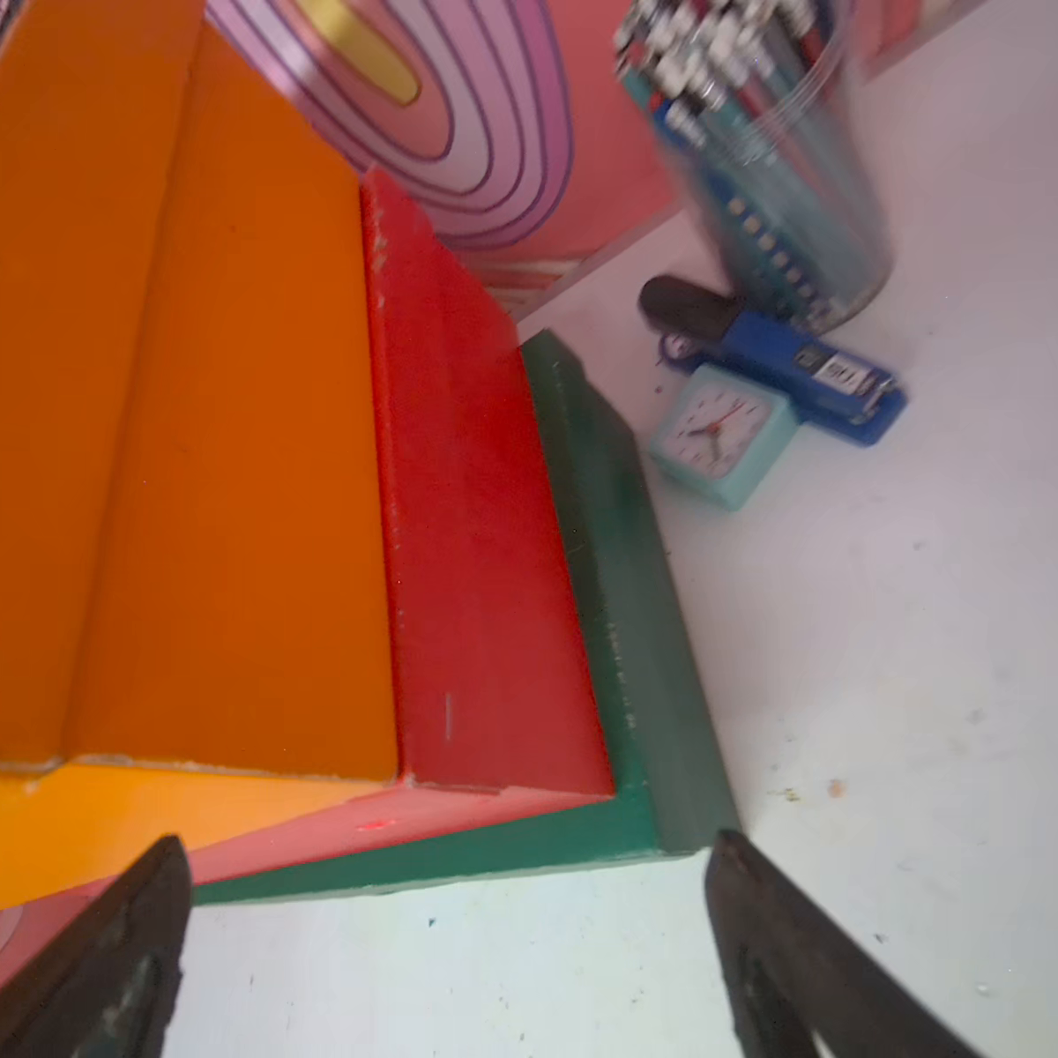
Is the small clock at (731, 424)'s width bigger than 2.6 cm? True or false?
true
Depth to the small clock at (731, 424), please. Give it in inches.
13.7
